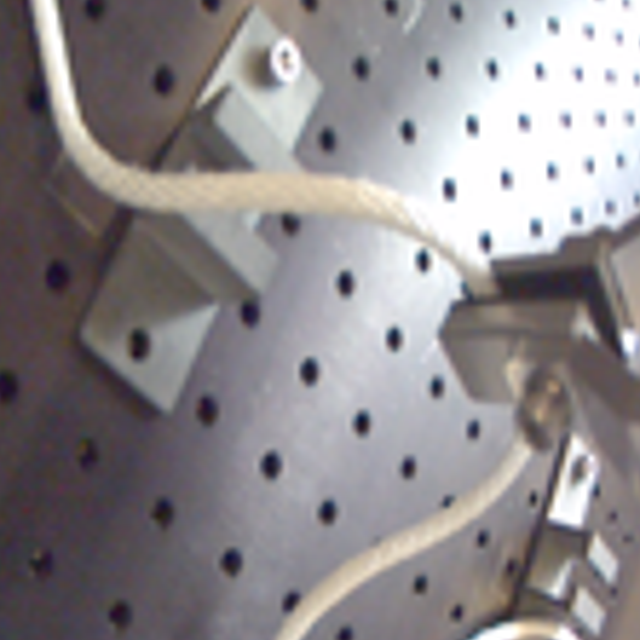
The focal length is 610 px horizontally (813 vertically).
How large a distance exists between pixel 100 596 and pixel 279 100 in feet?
0.387

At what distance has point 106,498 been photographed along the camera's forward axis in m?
0.150

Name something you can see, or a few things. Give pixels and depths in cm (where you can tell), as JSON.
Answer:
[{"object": "cable", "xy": [227, 193]}, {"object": "clip", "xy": [170, 273], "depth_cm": 15.7}]

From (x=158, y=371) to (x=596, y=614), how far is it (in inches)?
7.99

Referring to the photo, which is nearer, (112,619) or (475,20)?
(112,619)

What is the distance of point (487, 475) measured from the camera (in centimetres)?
23.4

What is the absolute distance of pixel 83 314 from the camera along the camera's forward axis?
147mm

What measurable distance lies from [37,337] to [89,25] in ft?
0.205

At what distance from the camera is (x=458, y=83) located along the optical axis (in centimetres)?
22.4

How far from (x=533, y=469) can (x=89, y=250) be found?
19.6 cm

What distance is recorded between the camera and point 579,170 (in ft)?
0.897

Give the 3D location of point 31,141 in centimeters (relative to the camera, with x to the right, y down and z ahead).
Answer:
(-7.3, -3.4, 13.9)

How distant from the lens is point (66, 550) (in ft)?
0.472

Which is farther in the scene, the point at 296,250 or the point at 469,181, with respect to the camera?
the point at 469,181

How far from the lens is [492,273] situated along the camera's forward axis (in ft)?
0.435

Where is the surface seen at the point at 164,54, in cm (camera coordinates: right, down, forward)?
(-4.3, -5.5, 15.9)

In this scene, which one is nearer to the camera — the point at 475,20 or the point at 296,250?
the point at 296,250

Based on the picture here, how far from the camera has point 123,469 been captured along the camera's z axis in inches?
6.03
